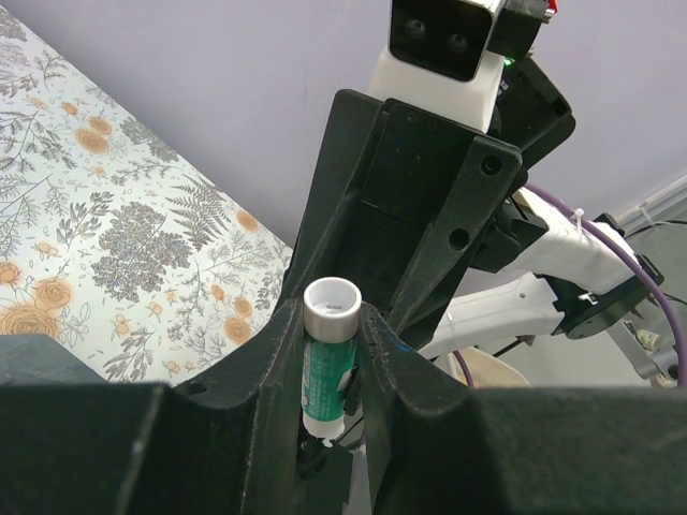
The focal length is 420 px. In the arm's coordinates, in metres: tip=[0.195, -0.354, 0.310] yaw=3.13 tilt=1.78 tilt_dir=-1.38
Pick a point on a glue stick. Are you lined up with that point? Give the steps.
Glue stick: pixel (333, 299)
Going straight down, the gripper lands at: (331, 312)
Gap right in the image ≈ -0.006 m
Gap up in the image ≈ -0.005 m, ignoring height (the point only appears above the landing spot because of the viewpoint)
Image right, in the arm's axes = (cos(yaw), sin(yaw)) = (cos(3.13), sin(3.13)) = (-1.000, 0.012)
Image up, in the arm's axes = (-sin(yaw), cos(yaw)) = (-0.012, -1.000)
Move = gap right * image right + gap up * image up = -0.006 * (-1.000, 0.012) + (-0.005) * (-0.012, -1.000) = (0.006, 0.005) m
Target = tip + move = (0.195, -0.354) + (0.006, 0.005) = (0.201, -0.349) m
Length of the move = sqrt(0.006^2 + 0.005^2) = 0.008 m
Lined up (within 0.02 m)? 0.008 < 0.02, so yes
